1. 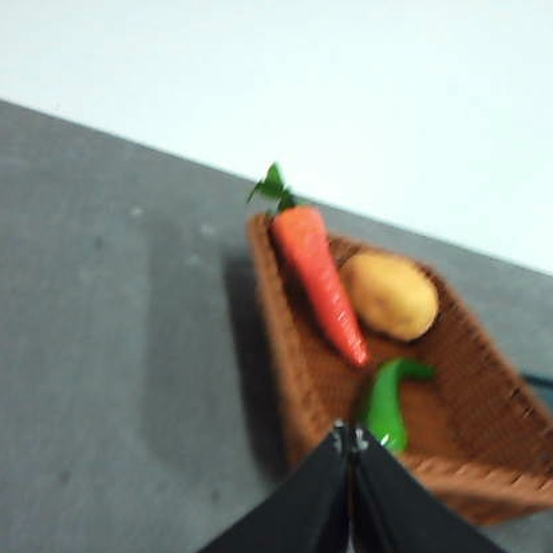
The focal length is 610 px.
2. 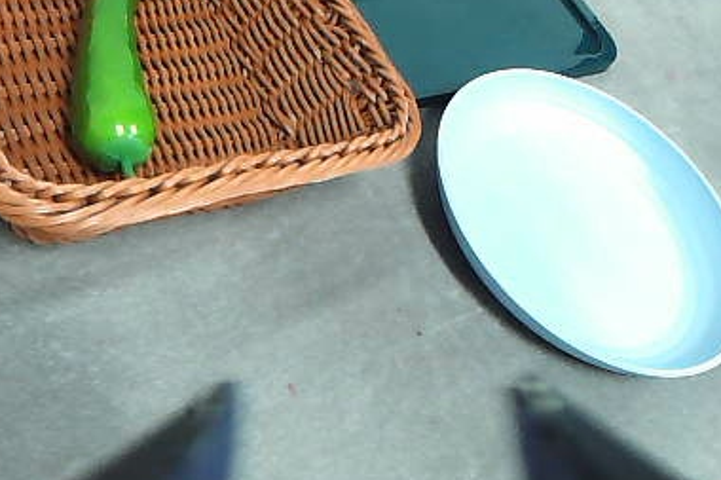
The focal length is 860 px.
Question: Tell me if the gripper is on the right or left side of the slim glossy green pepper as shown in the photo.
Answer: right

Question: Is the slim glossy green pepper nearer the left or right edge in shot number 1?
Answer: right

